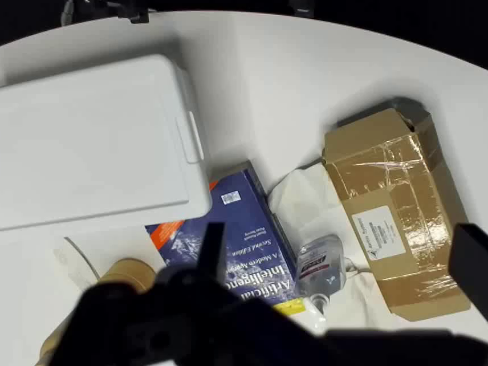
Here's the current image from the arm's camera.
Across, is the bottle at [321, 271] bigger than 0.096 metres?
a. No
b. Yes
a
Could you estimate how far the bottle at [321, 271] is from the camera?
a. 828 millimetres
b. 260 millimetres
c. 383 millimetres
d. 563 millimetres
d
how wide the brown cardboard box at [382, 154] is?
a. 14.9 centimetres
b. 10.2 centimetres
a
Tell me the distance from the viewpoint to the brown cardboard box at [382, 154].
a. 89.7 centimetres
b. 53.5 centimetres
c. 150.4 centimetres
b
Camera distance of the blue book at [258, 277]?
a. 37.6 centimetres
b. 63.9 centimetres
b
